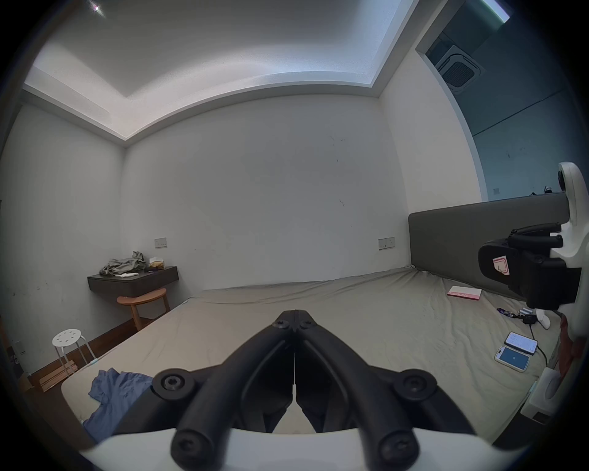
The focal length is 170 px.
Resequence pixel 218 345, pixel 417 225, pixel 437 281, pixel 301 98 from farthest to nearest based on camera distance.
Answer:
1. pixel 301 98
2. pixel 417 225
3. pixel 437 281
4. pixel 218 345

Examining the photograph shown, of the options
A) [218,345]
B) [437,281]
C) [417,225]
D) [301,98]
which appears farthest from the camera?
[301,98]

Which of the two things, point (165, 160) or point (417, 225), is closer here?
point (417, 225)

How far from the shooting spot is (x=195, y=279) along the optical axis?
1461mm

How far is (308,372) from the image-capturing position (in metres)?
0.077

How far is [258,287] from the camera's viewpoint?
140.0 cm

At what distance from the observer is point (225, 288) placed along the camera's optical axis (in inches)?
57.47

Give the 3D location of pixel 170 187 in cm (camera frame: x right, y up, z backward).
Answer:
(-126.1, 49.5, -143.9)

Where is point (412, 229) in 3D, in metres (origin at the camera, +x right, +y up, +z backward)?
(1.068, 0.057, -1.346)

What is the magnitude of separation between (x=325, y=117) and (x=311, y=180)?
2.292ft

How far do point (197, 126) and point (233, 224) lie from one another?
3.863 ft

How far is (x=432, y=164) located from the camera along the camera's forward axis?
1008 millimetres

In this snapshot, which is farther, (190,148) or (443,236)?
(190,148)

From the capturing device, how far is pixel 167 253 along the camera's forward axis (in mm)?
1454

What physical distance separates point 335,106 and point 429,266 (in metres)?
1.741

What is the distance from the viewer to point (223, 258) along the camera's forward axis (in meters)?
1.458

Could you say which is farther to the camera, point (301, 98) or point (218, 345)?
point (301, 98)

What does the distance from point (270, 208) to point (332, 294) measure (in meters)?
0.849

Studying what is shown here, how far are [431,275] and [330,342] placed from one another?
1.460 meters

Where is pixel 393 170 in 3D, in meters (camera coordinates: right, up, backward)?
(0.959, 0.641, -1.443)

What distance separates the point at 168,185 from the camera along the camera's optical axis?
1.438 m

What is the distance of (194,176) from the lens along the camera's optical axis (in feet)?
4.721

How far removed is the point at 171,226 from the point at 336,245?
158.4 cm
